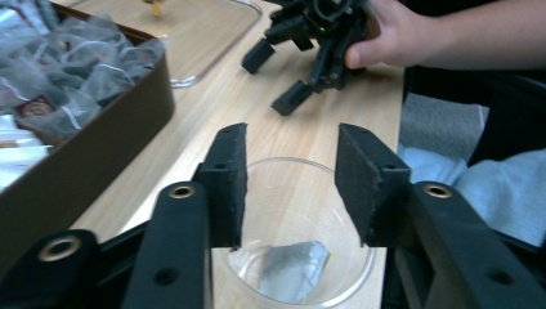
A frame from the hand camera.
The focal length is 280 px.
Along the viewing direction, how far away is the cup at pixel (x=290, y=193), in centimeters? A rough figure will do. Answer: Around 24 cm.
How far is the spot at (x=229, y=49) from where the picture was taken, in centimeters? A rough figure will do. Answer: About 37 cm from the camera.
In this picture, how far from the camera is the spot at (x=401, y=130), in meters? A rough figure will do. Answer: The spot at (x=401, y=130) sits about 1.21 m away.
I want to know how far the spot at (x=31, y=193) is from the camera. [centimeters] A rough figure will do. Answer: Depth: 16 cm.
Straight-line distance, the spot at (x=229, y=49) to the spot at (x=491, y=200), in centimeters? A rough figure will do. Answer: Close to 34 cm.
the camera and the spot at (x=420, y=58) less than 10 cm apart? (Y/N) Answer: N
